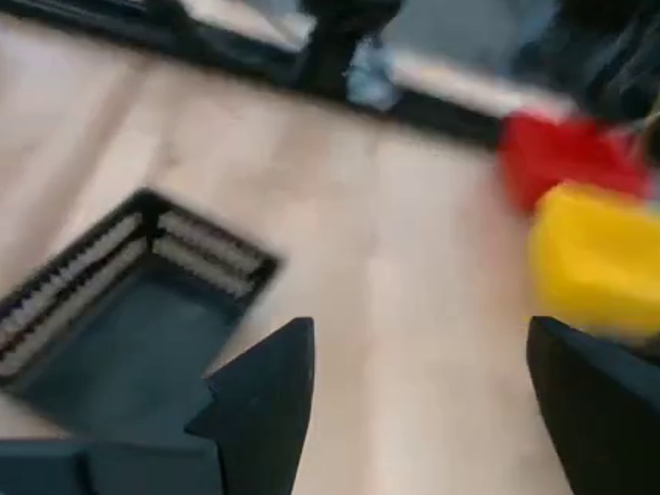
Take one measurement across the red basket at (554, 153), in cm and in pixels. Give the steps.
Real span ≈ 16.6 cm
Opposite edges: (501, 164), (636, 149)
Apparent span = √((636 − 501)² + (164 − 149)²) = 136 px
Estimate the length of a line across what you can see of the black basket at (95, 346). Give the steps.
Real span ≈ 14.6 cm
Opposite edges: (54, 421), (169, 201)
Apparent span = √((169 − 54)² + (421 − 201)²) = 248 px
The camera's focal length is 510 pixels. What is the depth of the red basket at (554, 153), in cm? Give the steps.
Distance from the camera = focal length × real span ÷ apparent span = 510 × 16.6 ÷ 136 = 62.2 cm
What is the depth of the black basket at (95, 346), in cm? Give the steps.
Distance from the camera = focal length × real span ÷ apparent span = 510 × 14.6 ÷ 248 = 30.0 cm
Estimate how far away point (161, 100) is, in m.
0.478
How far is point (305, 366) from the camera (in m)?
0.094
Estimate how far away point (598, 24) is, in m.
0.346
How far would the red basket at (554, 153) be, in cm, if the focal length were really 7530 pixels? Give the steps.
Distance from the camera = focal length × real span ÷ apparent span = 7530 × 16.6 ÷ 136 = 919.1 cm
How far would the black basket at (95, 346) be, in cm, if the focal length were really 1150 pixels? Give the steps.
Distance from the camera = focal length × real span ÷ apparent span = 1150 × 14.6 ÷ 248 = 67.7 cm
